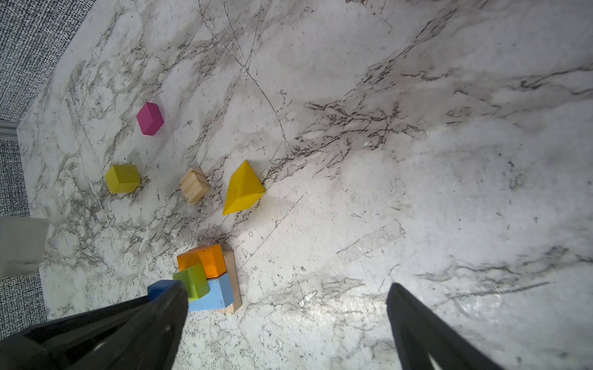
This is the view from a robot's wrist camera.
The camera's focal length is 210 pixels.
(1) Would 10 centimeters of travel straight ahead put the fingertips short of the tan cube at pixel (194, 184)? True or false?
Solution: True
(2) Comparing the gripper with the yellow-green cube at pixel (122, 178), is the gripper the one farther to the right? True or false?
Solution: True
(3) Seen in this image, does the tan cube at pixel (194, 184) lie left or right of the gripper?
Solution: Left
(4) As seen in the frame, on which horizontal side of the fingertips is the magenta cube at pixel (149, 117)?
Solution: Left
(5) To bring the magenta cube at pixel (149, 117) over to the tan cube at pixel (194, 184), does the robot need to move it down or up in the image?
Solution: Down
